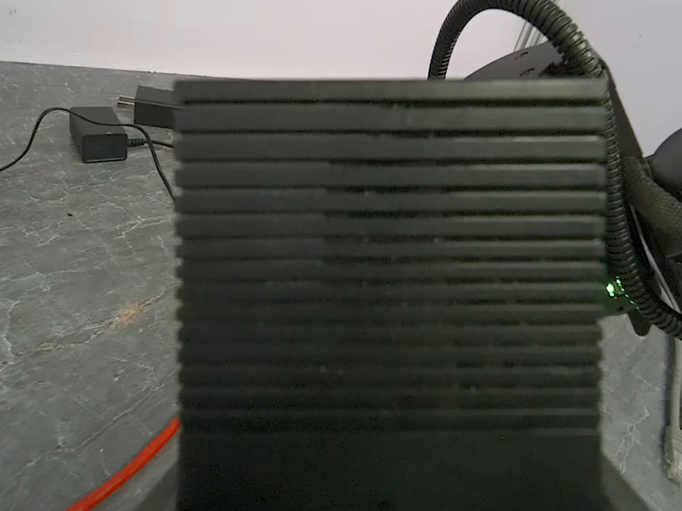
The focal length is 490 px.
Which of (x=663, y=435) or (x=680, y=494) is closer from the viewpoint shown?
(x=680, y=494)

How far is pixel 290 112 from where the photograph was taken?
6.8cm

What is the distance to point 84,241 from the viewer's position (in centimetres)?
36.7

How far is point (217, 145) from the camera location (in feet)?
0.22

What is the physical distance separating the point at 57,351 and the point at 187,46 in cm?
44.0

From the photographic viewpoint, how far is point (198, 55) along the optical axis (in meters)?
0.63

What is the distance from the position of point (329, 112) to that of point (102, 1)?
61.0cm

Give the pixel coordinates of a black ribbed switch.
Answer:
[387, 260]

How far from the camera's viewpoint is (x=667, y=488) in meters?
0.33

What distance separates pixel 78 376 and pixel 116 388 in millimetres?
22

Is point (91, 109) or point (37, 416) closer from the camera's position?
point (37, 416)

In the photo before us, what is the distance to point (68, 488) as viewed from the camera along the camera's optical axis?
0.25 m

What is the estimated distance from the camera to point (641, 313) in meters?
0.20

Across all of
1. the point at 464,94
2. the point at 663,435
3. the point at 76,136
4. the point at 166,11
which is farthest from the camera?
the point at 166,11

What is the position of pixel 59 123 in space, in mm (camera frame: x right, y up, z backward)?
(-258, 117, -467)

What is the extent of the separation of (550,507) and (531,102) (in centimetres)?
5.4

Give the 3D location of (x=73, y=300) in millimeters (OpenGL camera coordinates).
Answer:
(-166, -24, -329)

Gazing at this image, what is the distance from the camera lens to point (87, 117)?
1.442ft
